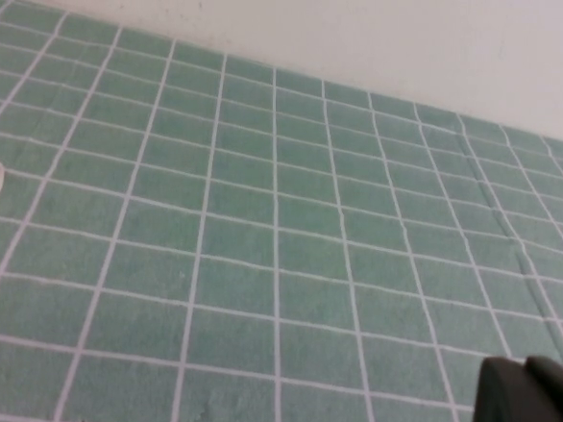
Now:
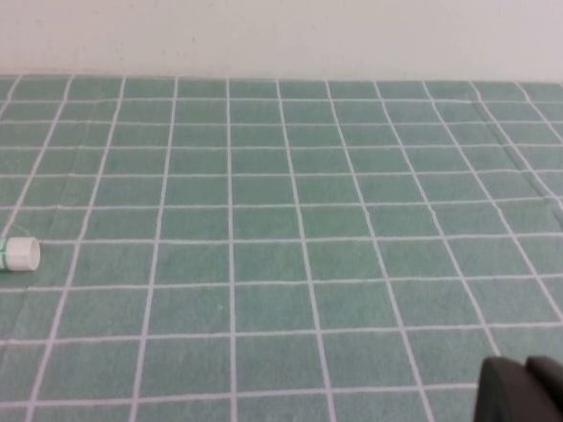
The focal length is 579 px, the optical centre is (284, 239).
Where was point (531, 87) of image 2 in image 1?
[513, 133]
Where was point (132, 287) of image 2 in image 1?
[94, 237]
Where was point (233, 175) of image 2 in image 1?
[216, 149]
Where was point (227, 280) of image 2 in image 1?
[193, 250]
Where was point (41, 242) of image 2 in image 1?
[6, 171]
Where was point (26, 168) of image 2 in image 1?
[2, 93]
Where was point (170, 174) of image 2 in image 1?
[152, 133]
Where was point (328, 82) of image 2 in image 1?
[324, 81]
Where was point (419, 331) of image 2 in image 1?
[374, 338]
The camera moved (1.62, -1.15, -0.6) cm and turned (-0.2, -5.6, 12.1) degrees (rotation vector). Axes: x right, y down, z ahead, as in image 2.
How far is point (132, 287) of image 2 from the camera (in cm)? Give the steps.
In image 1: (94, 237)
Lens distortion: small
Corrected for the turn = (94, 237) rotated by (0.2, 5.6, -12.1) degrees = (158, 268)
Parallax in x = 158 − 132 = 26 px
Pixels from centre = 158 − 284 = -126 px
Depth = (focal length × move right − pixels from centre × move ahead) ÷ parallax = (579 × 1.62 − (-126) × (-0.6)) ÷ 26 = (937.98 − 75.6) ÷ 26 = 862.38 ÷ 26 = 33.2 cm
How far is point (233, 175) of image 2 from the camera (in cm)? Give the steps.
In image 1: (216, 149)
Lens distortion: small
Corrected for the turn = (216, 149) rotated by (0.2, 5.6, -12.1) degrees = (255, 158)
Parallax in x = 255 − 233 = 22 px
Pixels from centre = 255 − 284 = -29 px
Depth = (focal length × move right − pixels from centre × move ahead) ÷ parallax = (579 × 1.62 − (-29) × (-0.6)) ÷ 22 = (937.98 − 17.4) ÷ 22 = 920.58 ÷ 22 = 41.8 cm
